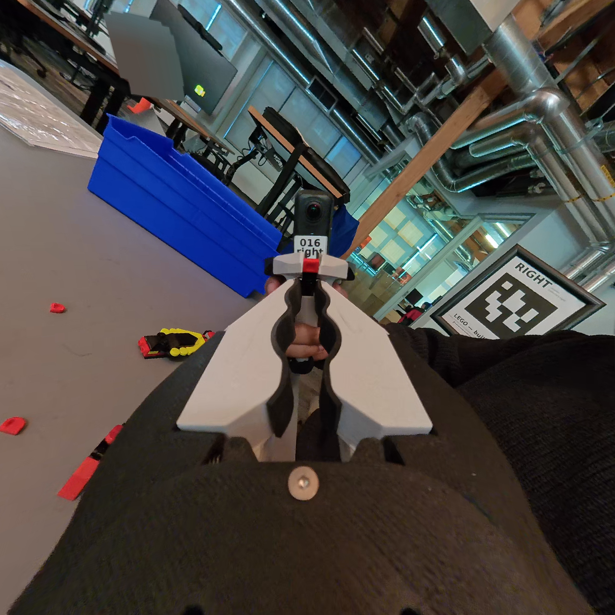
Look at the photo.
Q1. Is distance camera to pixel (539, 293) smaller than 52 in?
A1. yep

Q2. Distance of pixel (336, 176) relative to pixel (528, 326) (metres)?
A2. approximately 1.317 m

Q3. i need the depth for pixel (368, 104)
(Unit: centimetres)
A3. approximately 435.8 cm

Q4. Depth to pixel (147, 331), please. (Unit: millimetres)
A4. approximately 244 mm

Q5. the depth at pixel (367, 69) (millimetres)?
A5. approximately 3626 mm

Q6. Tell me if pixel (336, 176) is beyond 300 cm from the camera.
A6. nope

